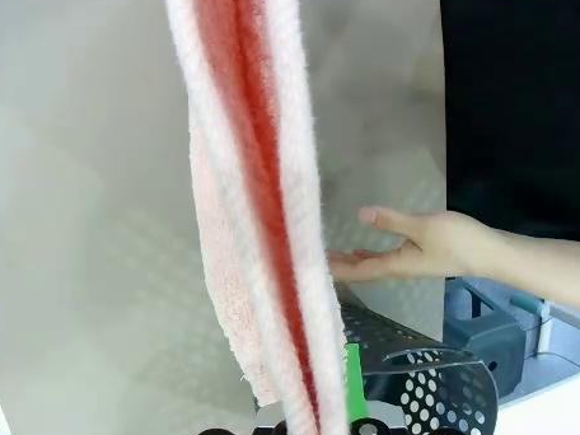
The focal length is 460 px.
**Estimate depth: the surface at column 464, row 234. (in inches)**
About 15.9 inches.

**Kindly provide the distance between the surface at column 430, row 89 and the surface at column 402, row 375. (in inches)**
14.6 inches

**what depth is the surface at column 430, row 89 at
(in inches)**
Roughly 21.5 inches from the viewpoint.

**Of the surface at column 566, row 351 and the surface at column 89, row 159, which is a longer way from the camera?**
I'd go with the surface at column 566, row 351.

**distance from camera to the surface at column 345, row 47? (in inches)**
I'd say 20.0 inches.

**distance from camera to the surface at column 402, row 375? (in inches)**
22.2 inches, roughly.

**What is the distance between the camera and the surface at column 324, row 185? (in inches)**
Its depth is about 20.7 inches.

**Taking depth into account, what's the distance between the surface at column 324, row 185 and the surface at column 566, row 351? (in inches)**
It comes to 79.6 inches.

